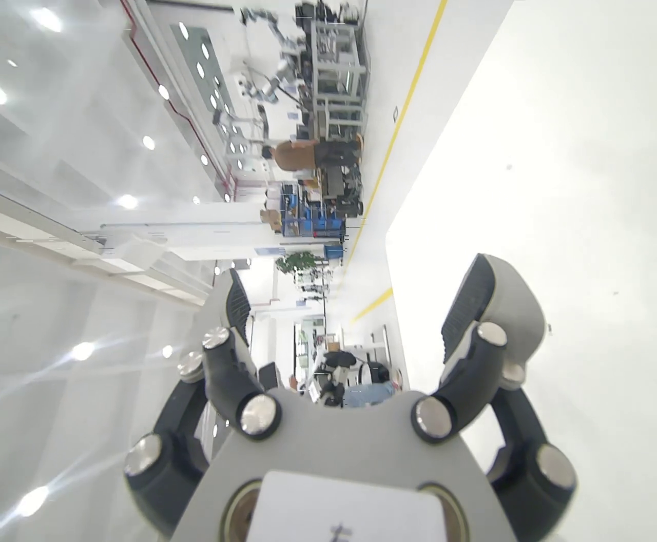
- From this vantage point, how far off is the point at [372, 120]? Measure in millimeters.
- Roughly 3330 mm.
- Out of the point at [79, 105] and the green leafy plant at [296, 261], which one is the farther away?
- The green leafy plant at [296, 261] is deeper.
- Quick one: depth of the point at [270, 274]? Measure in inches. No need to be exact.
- Its depth is about 284 in.
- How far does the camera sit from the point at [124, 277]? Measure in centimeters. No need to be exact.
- The depth is 460 cm.
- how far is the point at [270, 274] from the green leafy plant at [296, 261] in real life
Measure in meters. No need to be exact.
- 1.55 m or so.
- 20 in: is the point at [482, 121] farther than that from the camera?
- No.
